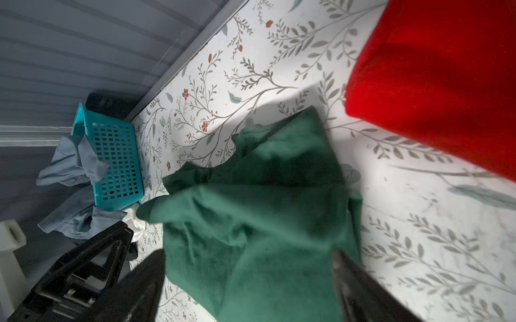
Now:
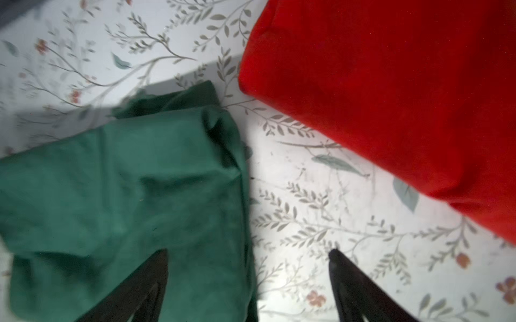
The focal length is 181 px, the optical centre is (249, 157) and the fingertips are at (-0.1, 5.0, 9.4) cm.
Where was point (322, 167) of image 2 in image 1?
[466, 200]
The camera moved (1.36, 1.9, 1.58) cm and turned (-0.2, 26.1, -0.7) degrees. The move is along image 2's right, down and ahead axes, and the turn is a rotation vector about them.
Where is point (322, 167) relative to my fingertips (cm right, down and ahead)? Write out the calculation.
Match in image 1: (466, 200)
Lens distortion: small
Without the rotation = (466, 200) rotated by (0.2, -26.1, 0.7) degrees = (329, 188)
Shift in y = 188 - 167 = 21 px
Pixels from centre = 188 - 157 = 31 px
Depth = (focal length * move down - pixels from centre * move ahead) / shift = (181 * 1.9 - 31 * 1.58) / 21 = (343.9 - 48.98) / 21 = 294.92 / 21 = 14.0 cm
Right of the camera = (x - centre x) * depth / focal length = (322 - 249) * 14.0 / 181 = 5.6 cm
Down from the camera = (y - centre y) * depth / focal length = (167 - 157) * 14.0 / 181 = 0.8 cm
From the fingertips = (right, down, depth) - fingertips = (5.6, 0.8, 14.0) - (-0.1, 5.0, 9.4) = (5.7, -4.2, 4.6) cm
Between the fingers? no
